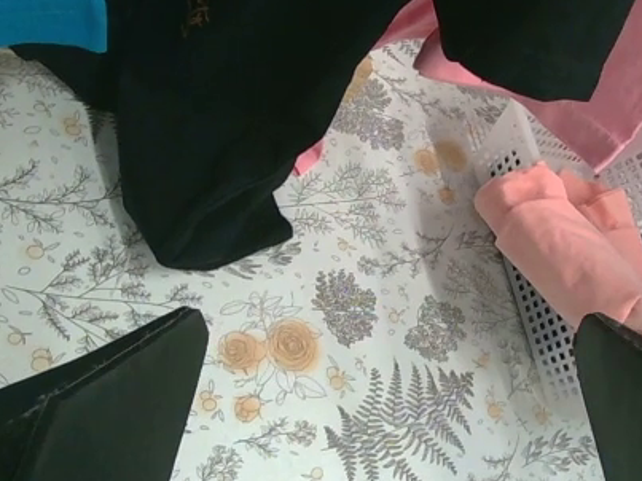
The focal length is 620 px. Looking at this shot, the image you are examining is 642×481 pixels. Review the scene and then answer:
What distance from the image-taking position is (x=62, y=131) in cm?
44.0

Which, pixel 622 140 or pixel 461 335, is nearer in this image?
pixel 622 140

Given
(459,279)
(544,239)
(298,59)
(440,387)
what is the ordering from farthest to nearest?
1. (459,279)
2. (440,387)
3. (544,239)
4. (298,59)

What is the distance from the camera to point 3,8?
23.6 cm

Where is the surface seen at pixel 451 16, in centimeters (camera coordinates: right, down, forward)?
(6.3, -10.8, 29.3)

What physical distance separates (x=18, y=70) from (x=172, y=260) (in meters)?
0.172

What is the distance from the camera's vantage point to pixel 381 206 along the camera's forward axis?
0.555 m

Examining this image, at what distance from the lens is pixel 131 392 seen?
0.116 metres

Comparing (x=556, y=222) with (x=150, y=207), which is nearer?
(x=150, y=207)

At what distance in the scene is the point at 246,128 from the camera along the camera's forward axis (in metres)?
0.400

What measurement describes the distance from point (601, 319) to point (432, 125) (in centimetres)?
52.6

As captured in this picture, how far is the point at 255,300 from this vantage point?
45.6 centimetres

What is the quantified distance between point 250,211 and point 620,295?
276 mm

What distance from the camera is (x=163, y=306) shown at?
1.385ft

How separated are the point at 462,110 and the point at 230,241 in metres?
0.362

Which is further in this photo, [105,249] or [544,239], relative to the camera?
[544,239]

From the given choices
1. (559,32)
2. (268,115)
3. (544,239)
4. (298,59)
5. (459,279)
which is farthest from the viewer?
(459,279)

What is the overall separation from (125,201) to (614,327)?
1.152 ft

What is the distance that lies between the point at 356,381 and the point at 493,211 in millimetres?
177

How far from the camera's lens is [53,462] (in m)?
0.091

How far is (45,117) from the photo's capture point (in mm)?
438

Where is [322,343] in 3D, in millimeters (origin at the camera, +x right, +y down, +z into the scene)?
(2, 77, 468)

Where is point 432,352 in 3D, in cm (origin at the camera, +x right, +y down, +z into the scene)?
(9.4, 9.5, 51.5)
